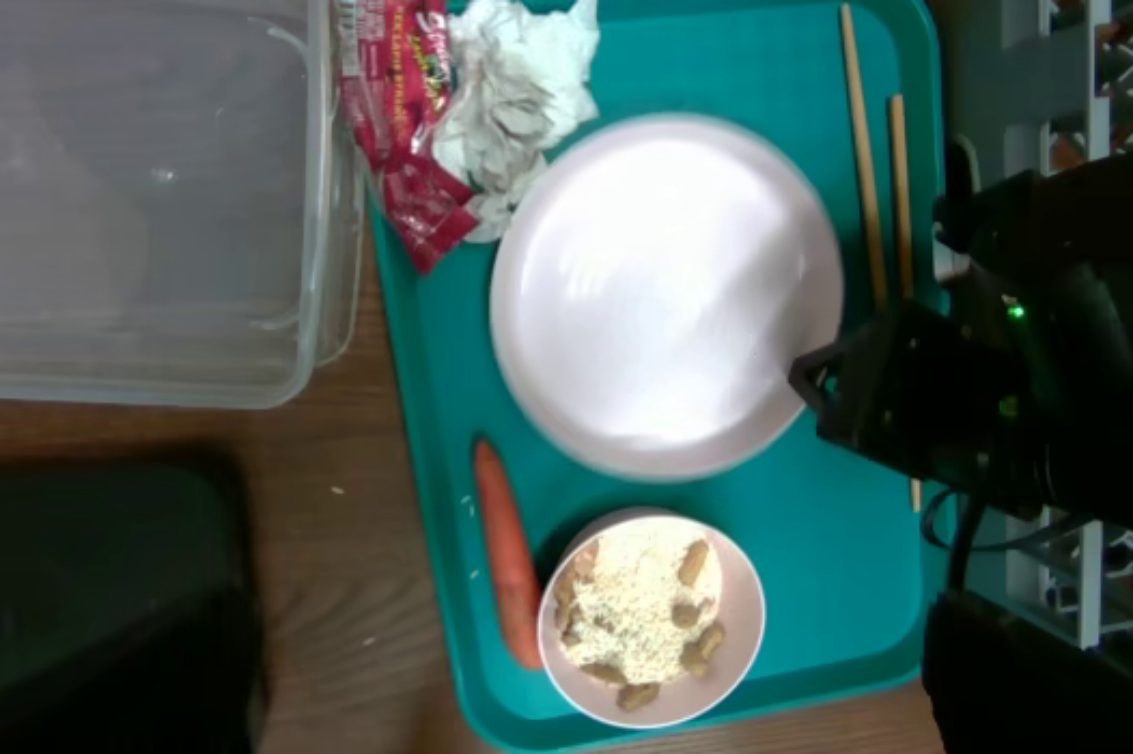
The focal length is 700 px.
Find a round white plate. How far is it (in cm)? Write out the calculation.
Pixel: (666, 281)
Opposite edges: (588, 465), (741, 129)
Size in the image = sqrt((741 - 588)^2 + (465 - 129)^2) = 369 px
Actual size ≈ 19.3 cm
Distance from the camera = focal length * actual size / size in the image = 700 * 19.3 / 369 = 36.6 cm
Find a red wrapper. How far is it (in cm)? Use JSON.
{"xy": [388, 9], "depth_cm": 31.0}
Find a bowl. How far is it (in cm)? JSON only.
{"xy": [690, 692], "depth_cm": 38.4}
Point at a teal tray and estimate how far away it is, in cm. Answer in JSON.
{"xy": [718, 46], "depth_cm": 36.4}
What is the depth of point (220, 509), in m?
0.364
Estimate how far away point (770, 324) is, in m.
0.388
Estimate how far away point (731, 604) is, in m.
0.394
